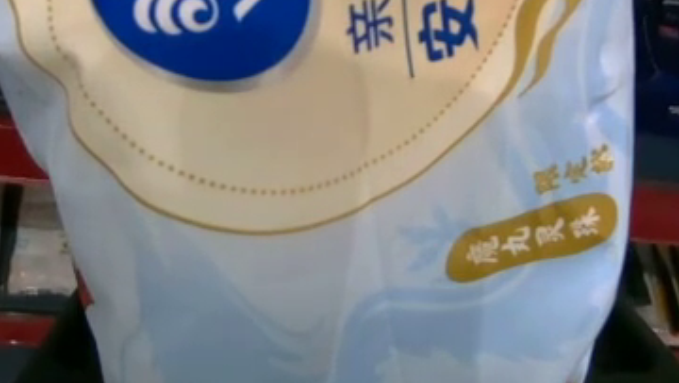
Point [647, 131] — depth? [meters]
0.420 m.

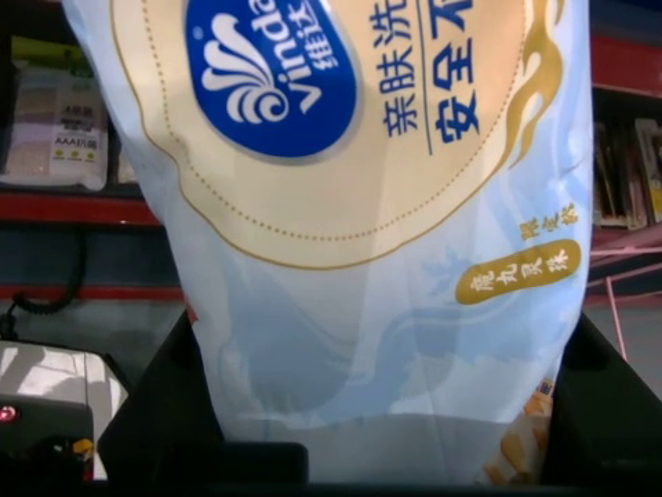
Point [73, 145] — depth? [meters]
0.624 m.

